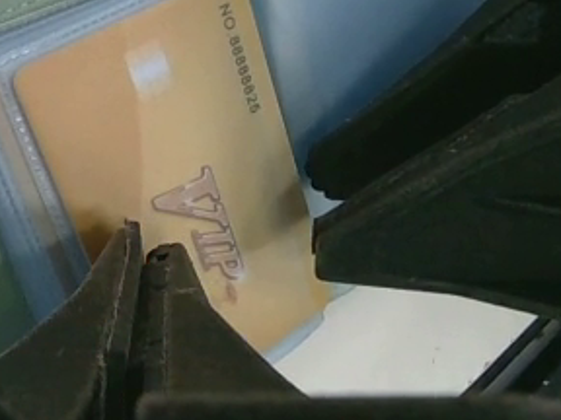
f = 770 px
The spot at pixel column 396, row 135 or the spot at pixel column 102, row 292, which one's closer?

the spot at pixel column 102, row 292

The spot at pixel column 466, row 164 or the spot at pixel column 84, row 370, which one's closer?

the spot at pixel column 84, row 370

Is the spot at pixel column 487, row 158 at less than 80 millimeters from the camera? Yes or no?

no

